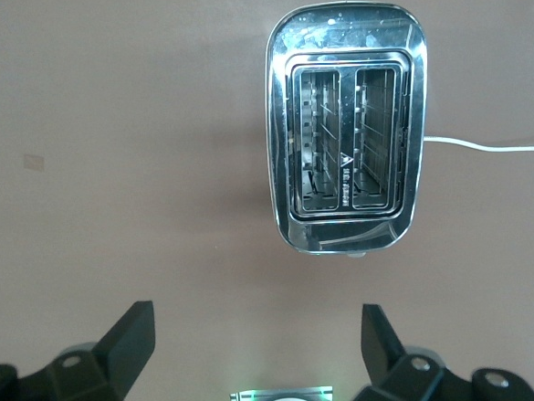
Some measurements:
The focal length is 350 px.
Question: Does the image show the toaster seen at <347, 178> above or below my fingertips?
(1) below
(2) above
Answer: 2

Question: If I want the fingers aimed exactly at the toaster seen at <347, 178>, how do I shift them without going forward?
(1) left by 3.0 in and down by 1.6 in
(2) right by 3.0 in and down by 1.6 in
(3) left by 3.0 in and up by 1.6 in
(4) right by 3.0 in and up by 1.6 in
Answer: 4

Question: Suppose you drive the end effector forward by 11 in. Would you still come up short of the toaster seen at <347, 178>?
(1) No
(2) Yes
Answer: 1

